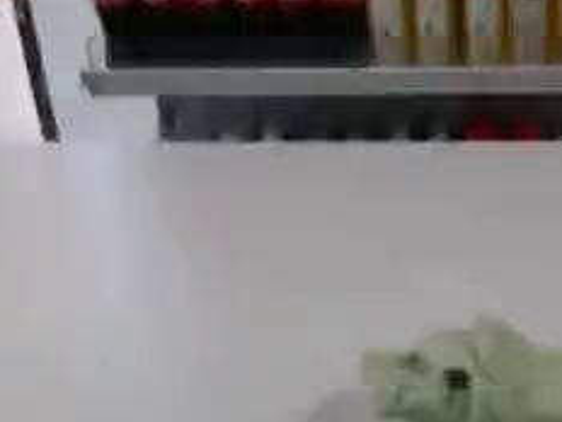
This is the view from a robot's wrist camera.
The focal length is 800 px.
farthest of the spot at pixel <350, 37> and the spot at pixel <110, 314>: spot at pixel <350, 37>
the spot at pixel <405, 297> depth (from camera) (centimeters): 34.8
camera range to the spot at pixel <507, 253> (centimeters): 38.2
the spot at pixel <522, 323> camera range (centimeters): 31.3
